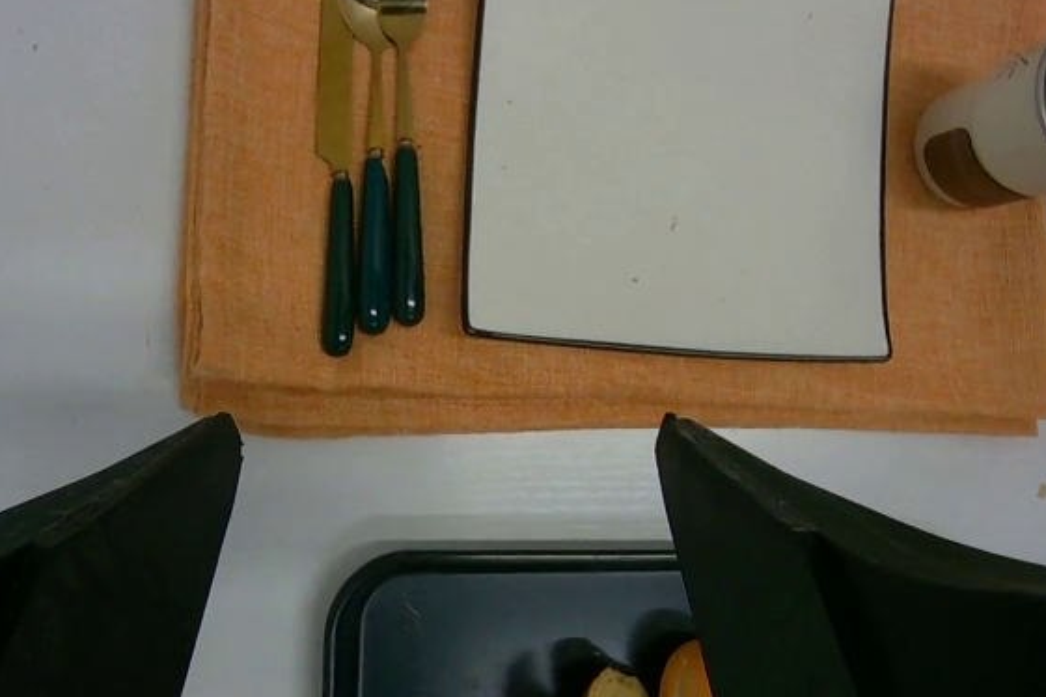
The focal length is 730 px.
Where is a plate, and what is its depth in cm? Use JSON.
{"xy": [677, 153], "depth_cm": 36.3}
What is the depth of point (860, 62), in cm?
37.4
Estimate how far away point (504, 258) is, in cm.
34.1
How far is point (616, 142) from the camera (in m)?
0.36
